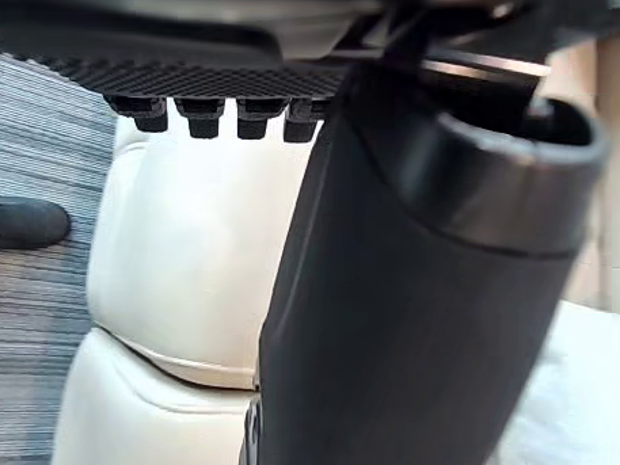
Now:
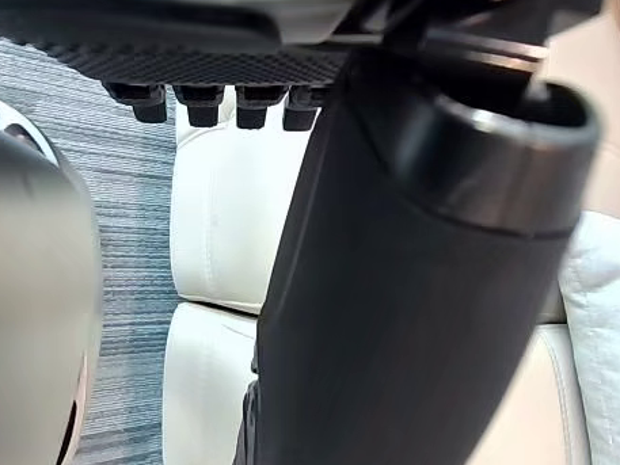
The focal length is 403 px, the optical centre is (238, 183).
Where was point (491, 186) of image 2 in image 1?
on the gripper
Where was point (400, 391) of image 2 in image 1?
on the gripper
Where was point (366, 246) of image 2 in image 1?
on the gripper
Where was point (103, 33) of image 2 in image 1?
on the gripper
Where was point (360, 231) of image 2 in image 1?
on the gripper
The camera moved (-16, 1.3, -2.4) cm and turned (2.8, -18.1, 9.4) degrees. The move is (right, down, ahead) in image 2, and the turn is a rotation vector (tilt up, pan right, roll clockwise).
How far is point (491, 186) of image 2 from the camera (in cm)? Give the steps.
In image 1: it moves with the camera, so can't triangulate
Depth ≈ 4.7 cm
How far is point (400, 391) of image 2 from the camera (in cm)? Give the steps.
In image 1: it moves with the camera, so can't triangulate
Depth ≈ 5.7 cm
